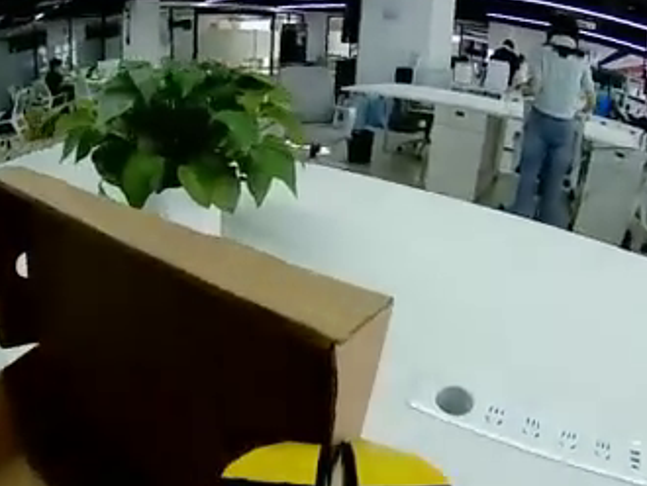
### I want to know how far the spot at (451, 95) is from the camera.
Its depth is about 328.5 centimetres.

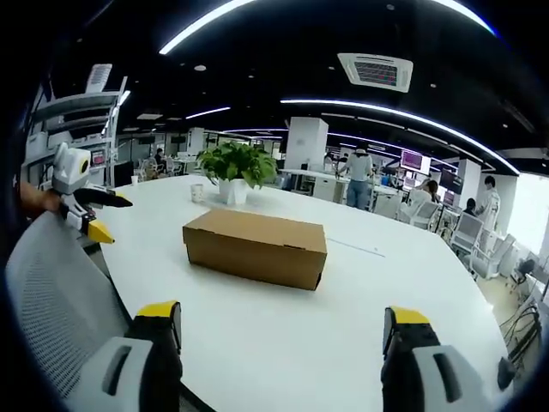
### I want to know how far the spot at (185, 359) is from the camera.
Its depth is about 16.4 centimetres.

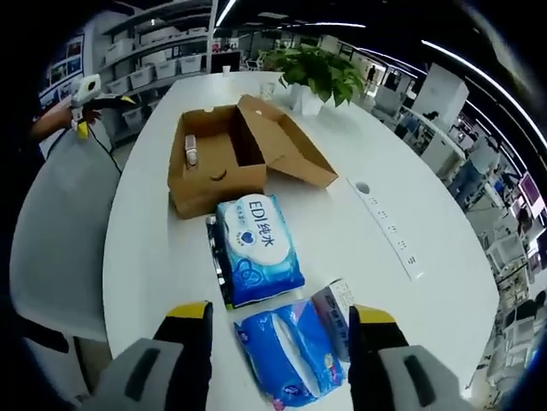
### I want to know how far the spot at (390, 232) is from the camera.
Its depth is about 34.9 centimetres.

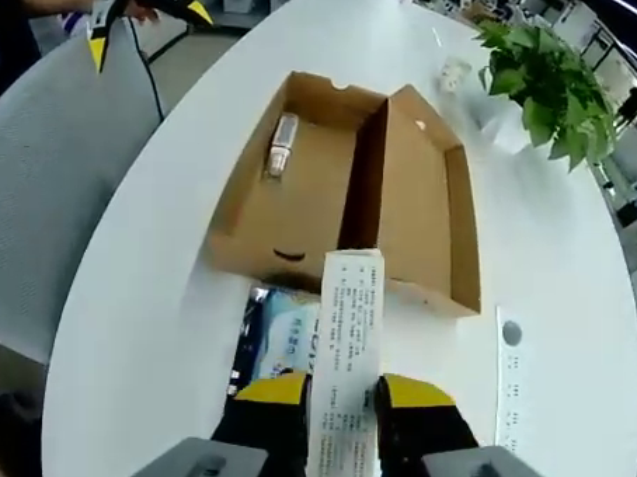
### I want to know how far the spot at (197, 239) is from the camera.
Its depth is about 33.7 centimetres.

